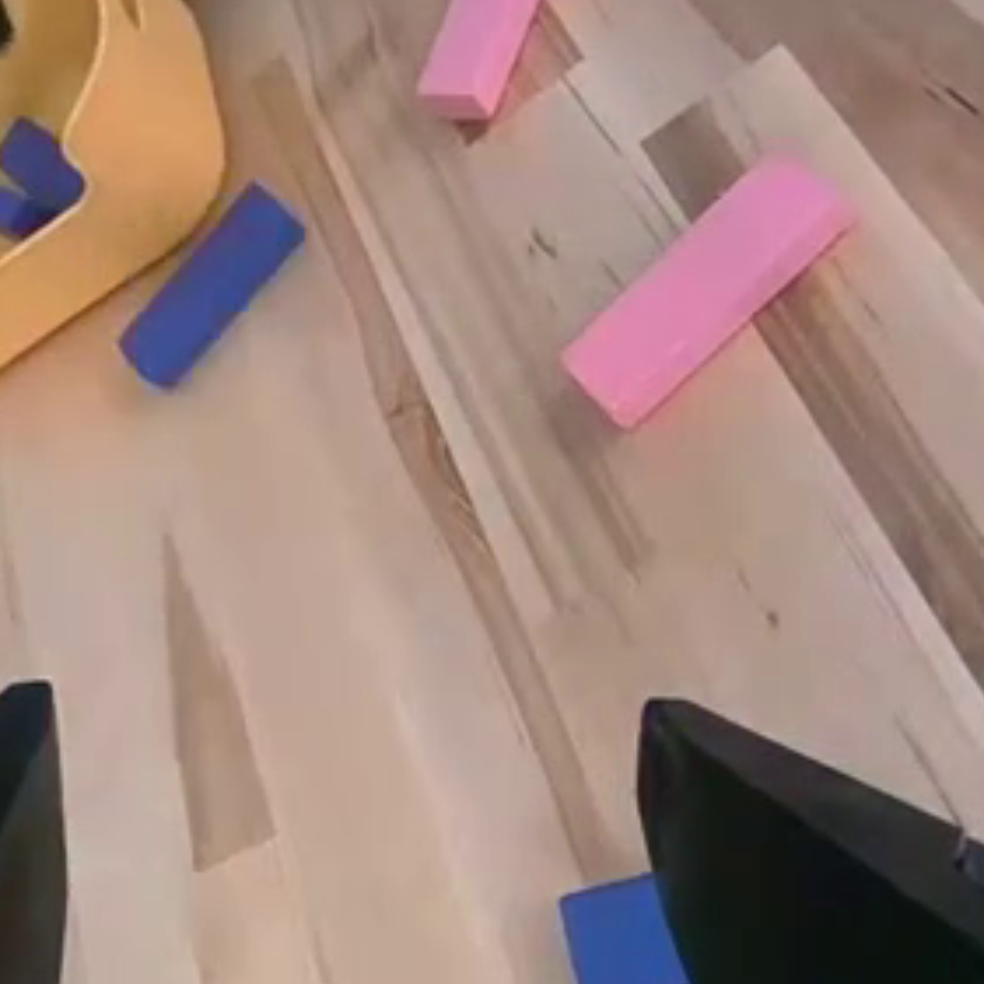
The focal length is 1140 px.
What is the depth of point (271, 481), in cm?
37.1
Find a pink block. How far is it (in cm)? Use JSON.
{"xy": [775, 218], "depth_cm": 27.9}
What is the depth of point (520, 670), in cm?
30.2
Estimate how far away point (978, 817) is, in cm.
23.3
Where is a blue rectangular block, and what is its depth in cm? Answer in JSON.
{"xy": [628, 968], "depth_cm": 25.2}
